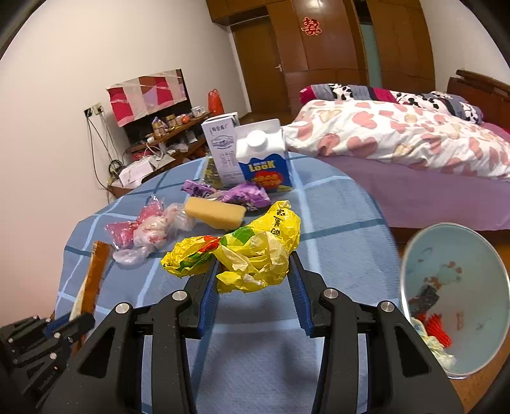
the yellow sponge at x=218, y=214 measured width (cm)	3.7
